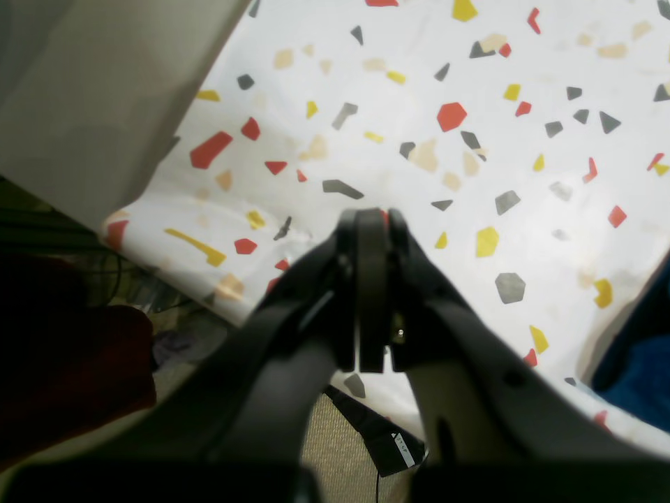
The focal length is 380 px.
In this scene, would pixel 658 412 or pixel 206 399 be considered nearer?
pixel 206 399

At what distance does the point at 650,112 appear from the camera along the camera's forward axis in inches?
6.21

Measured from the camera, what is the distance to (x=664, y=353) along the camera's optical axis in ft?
0.469

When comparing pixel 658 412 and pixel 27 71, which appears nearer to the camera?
pixel 658 412

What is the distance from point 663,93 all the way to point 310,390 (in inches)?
7.74

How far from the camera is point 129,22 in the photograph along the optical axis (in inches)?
7.88

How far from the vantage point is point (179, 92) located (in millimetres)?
195

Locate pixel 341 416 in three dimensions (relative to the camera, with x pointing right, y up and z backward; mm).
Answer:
(18, -409, -936)

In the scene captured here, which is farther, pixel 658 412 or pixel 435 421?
pixel 658 412

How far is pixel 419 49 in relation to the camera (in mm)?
175

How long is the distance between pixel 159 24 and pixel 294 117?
88mm

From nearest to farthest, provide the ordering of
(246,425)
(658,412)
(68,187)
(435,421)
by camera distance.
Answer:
(246,425) < (435,421) < (658,412) < (68,187)

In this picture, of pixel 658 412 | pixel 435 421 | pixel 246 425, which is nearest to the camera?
pixel 246 425

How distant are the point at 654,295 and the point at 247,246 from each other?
182mm

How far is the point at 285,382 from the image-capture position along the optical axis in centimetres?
7.7

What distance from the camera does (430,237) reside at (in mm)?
172

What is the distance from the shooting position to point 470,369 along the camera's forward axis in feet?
0.212

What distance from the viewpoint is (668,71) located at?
0.157 m

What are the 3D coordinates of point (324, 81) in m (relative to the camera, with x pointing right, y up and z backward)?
(-0.004, 0.079, -0.178)

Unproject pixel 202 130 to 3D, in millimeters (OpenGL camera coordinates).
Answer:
(-59, 55, -177)

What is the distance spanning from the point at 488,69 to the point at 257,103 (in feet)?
0.353

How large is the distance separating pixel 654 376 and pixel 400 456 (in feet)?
2.833

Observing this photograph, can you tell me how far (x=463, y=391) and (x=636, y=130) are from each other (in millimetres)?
166
